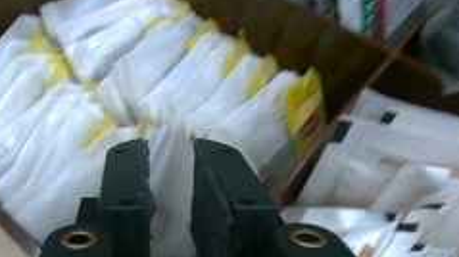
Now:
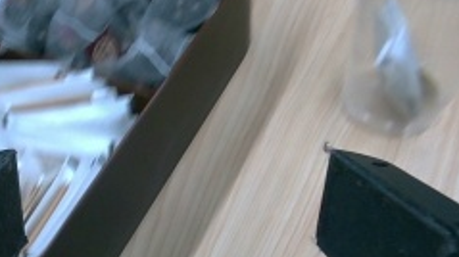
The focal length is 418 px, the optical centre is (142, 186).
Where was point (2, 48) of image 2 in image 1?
[449, 86]
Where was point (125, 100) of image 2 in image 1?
out of view
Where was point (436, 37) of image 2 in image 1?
out of view
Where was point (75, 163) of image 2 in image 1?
out of view
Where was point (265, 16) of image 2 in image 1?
out of view
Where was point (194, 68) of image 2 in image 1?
out of view
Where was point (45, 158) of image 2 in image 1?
out of view
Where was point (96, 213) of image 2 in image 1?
out of view
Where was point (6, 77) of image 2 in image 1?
out of view
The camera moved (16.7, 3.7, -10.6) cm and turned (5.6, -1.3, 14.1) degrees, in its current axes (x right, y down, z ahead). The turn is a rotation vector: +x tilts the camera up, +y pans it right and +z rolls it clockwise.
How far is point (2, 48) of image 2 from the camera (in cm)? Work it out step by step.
In image 1: (449, 86)
Lens distortion: small
Corrected for the turn = (449, 86) rotated by (-5.6, 1.3, -14.1) degrees = (427, 55)
Disparity in x = 427 - 2 = 425 px
Pixels from centre = 427 - 142 = 285 px
Depth = (focal length · move right - pixels from centre · move ahead) / disparity = (418 · 16.7 - 285 · (-10.6)) / 425 = (6980.6 - (-3021)) / 425 = 10001.6 / 425 = 23.5 cm
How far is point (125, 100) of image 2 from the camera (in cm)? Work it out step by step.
In image 1: out of view, so can't triangulate
Depth ≈ 20.0 cm
